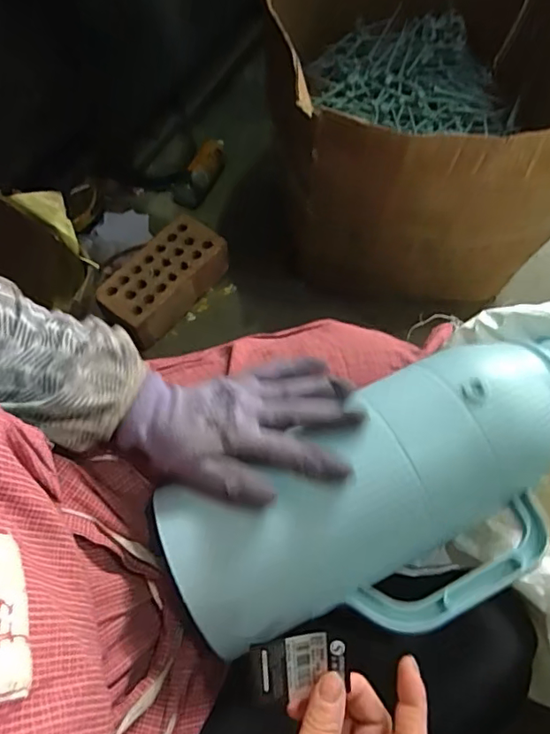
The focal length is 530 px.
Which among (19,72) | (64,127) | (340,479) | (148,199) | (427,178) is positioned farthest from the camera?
(148,199)

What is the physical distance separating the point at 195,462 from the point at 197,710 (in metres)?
0.169

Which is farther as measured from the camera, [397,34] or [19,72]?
[397,34]

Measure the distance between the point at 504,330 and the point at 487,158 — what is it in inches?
10.32

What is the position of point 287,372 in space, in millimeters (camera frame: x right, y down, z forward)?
(10, 4, 414)

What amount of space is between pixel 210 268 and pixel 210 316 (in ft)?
0.320

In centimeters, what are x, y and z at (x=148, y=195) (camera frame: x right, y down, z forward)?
(-30.5, -41.1, 128.4)

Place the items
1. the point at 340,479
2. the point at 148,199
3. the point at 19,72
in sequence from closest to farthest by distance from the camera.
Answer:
the point at 340,479 → the point at 19,72 → the point at 148,199

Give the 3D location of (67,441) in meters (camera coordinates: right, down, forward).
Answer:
(-0.142, 0.051, 0.365)

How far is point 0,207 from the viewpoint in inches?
30.96

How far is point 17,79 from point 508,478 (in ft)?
3.589

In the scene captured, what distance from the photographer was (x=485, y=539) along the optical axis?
436 mm

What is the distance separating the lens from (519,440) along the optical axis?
15.04 inches

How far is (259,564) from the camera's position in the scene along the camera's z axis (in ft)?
1.186

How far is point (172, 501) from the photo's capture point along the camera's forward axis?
0.376 metres

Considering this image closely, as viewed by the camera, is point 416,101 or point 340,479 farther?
point 416,101

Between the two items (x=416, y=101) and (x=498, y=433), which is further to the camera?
(x=416, y=101)

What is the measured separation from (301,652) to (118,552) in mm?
144

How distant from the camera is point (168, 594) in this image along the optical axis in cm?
38.3

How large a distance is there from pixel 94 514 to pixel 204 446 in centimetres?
8.8

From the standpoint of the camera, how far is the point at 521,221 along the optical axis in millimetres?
764

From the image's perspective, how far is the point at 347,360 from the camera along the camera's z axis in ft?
1.545

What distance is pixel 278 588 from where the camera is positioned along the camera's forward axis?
0.361 meters
